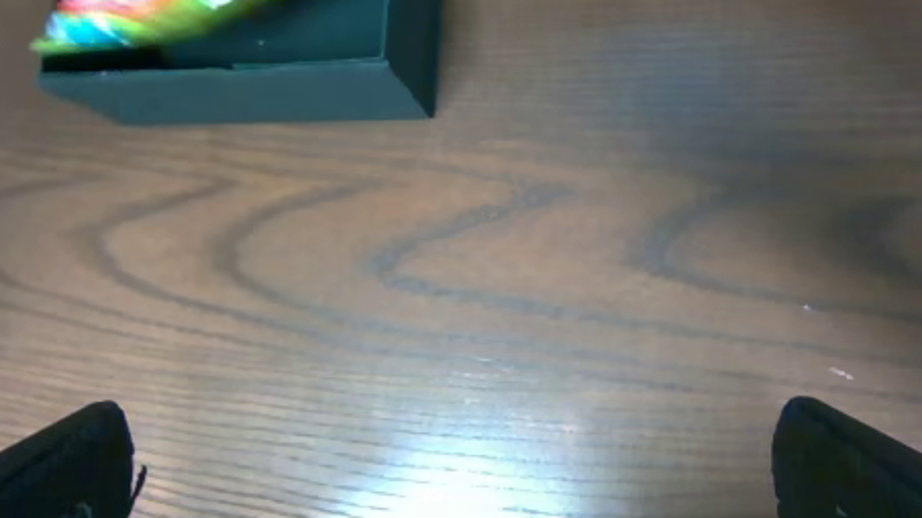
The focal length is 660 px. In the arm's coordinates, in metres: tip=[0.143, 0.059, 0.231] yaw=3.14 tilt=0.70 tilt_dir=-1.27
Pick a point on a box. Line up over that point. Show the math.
Box: pixel (311, 70)
Going straight down, the gripper lands at: (564, 395)
Offset right in the image ≈ -0.107 m
Offset up in the image ≈ 0.149 m
Image right, in the arm's axes = (cos(yaw), sin(yaw)) = (cos(3.14), sin(3.14)) = (-1.000, 0.002)
Image up, in the arm's axes = (-sin(yaw), cos(yaw)) = (-0.002, -1.000)
Move = offset right · image right + offset up · image up = -0.107 · (-1.000, 0.002) + 0.149 · (-0.002, -1.000) = (0.107, -0.149) m
Goal = tip + move = (0.143, 0.059) + (0.107, -0.149) = (0.250, -0.090) m
Length of the move = √(0.107² + (-0.149)²) = 0.183 m
Already lined up (within 0.02 m)? 0.183 ≥ 0.02, so no
